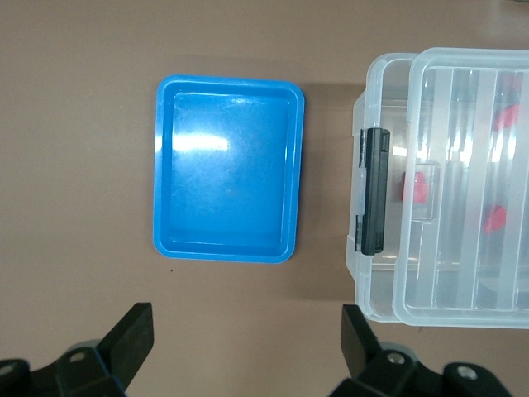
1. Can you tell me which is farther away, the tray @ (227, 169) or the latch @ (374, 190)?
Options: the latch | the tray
the tray
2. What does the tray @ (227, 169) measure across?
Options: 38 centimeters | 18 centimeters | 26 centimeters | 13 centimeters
26 centimeters
